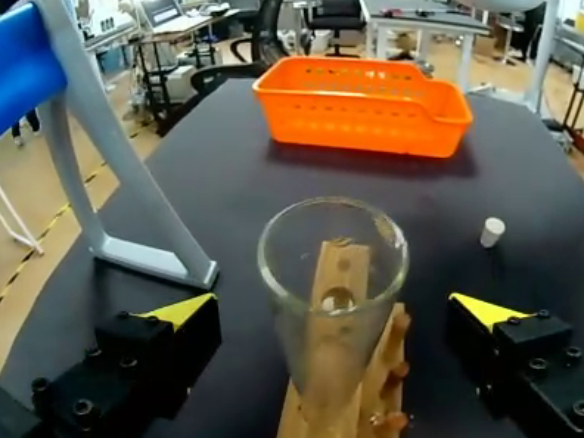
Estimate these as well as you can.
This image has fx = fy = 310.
Which object, the point at (136,157) or the point at (227,140), has more distance to the camera?
The point at (227,140).
Of the point at (208,282) and the point at (435,65), which is a longer way from the camera?
The point at (435,65).
What depth would a depth sensor at the camera report for the point at (457,33)?
49.3 in.
Checking: how far is the point at (230,431) from my camera right now?
7.5 in.
Determine whether the point at (422,67) is positioned at a distance of less than 150 in from the camera. Yes or no?
Yes.
distance the point at (422,67) and the point at (208,282)
87.5 in.
